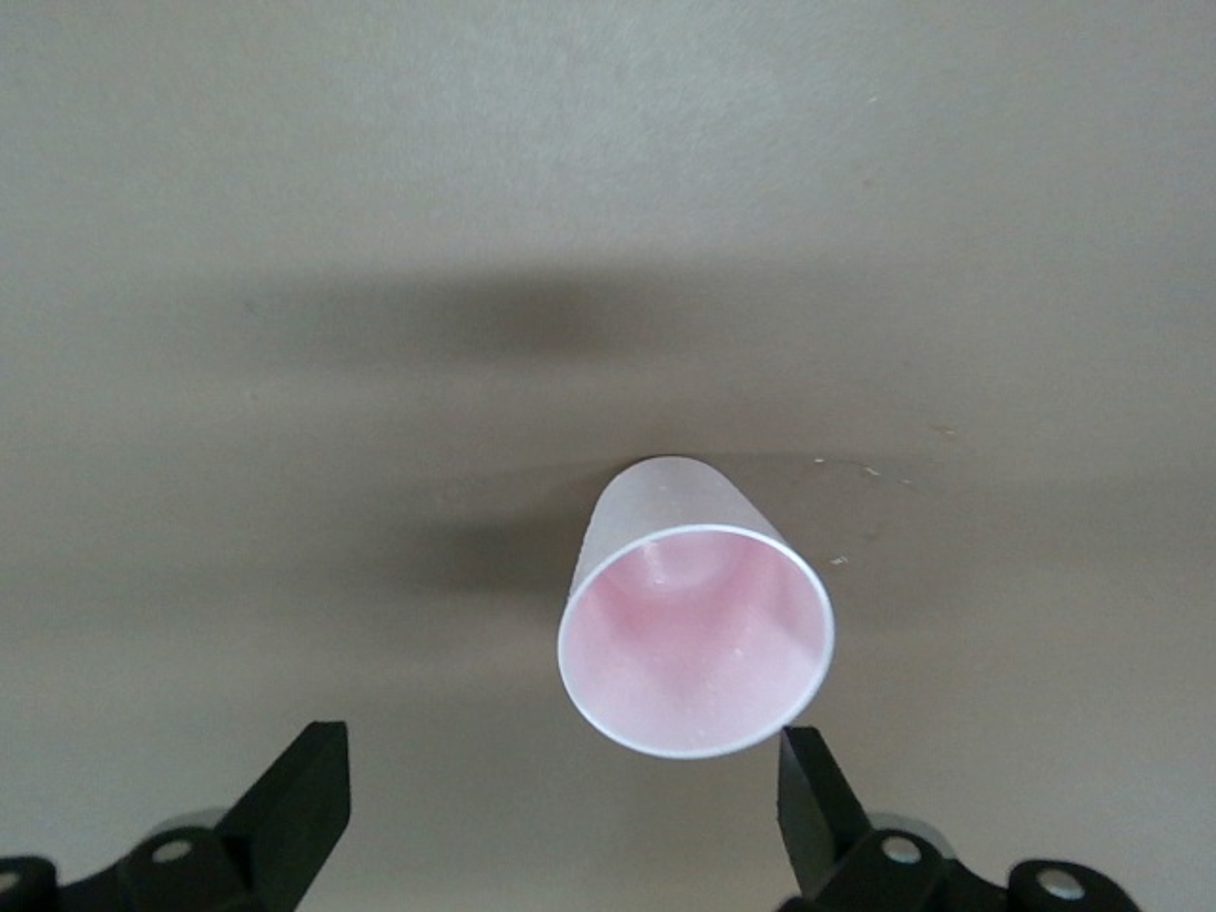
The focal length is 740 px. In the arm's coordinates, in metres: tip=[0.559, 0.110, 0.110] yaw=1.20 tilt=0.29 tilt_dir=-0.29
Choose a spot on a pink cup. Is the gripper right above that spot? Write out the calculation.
Pink cup: at (745, 664)
Spot straight below the gripper: (572, 625)
Offset right in the picture: about 0.054 m
Offset up in the picture: about -0.031 m
Picture right, in the arm's axes = (cos(yaw), sin(yaw)) = (cos(1.20), sin(1.20)) = (0.362, 0.932)
Picture up, in the arm's axes = (-sin(yaw), cos(yaw)) = (-0.932, 0.362)
Move = offset right * picture right + offset up * picture up = 0.054 * (0.362, 0.932) + (-0.031) * (-0.932, 0.362) = (0.048, 0.039) m
New position = tip + move = (0.559, 0.110) + (0.048, 0.039) = (0.607, 0.149) m
Length of the move = sqrt(0.048^2 + 0.039^2) = 0.062 m
Lined up (within 0.02 m)? 0.062 >= 0.02, so no
